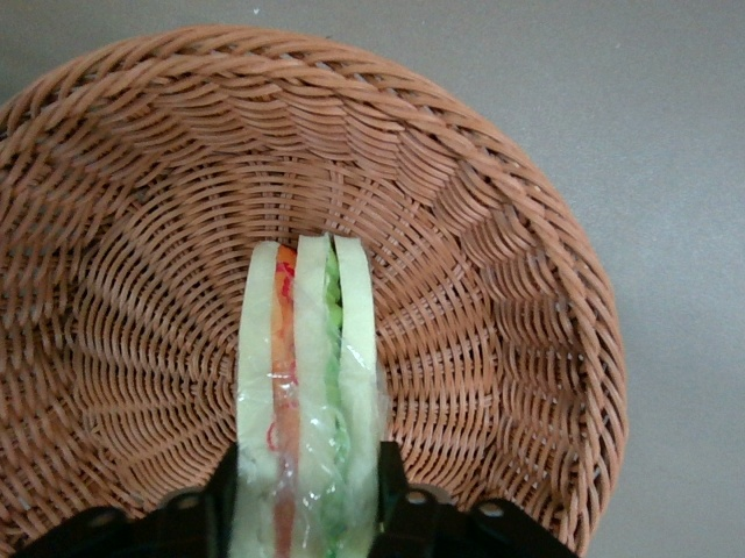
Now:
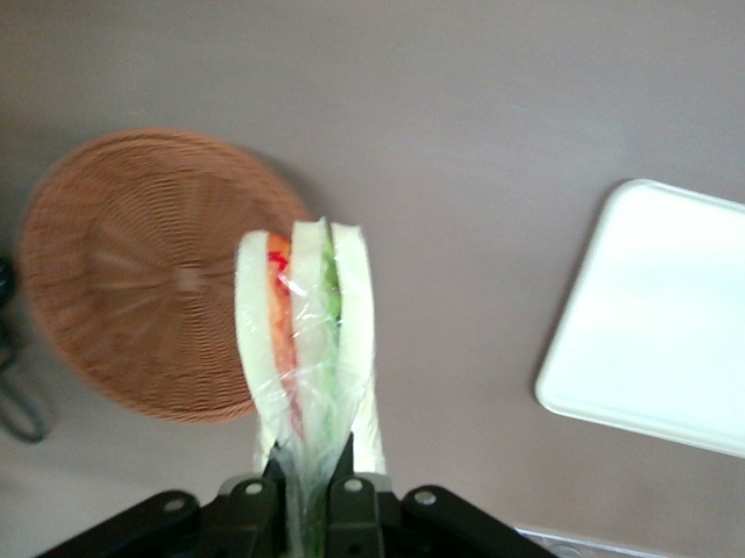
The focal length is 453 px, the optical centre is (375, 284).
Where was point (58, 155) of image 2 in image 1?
[68, 60]
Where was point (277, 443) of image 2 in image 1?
moved
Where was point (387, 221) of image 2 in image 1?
[708, 363]
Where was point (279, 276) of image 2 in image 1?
moved
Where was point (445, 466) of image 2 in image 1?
out of view
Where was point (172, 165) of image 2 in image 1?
[316, 142]
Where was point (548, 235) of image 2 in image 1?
out of view
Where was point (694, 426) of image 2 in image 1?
out of view
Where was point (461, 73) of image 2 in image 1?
out of view
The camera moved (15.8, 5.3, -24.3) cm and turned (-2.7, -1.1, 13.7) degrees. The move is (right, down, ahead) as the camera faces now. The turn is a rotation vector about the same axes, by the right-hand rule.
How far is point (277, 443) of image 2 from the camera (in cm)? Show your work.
In image 1: it moved, so can't triangulate
Depth ≈ 13.0 cm
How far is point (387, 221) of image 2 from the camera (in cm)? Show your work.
In image 1: (708, 363)
Lens distortion: small
Corrected for the turn = (708, 363) rotated by (2.7, 1.1, -13.7) degrees = (727, 260)
Disparity in x = 727 - 387 = 340 px
Pixels from centre = 727 - 375 = 352 px
Depth = (focal length * move right - pixels from centre * move ahead) / disparity = (453 * 15.8 - 352 * (-24.3)) / 340 = (7157.4 - (-8553.6)) / 340 = 15711 / 340 = 46.2 cm
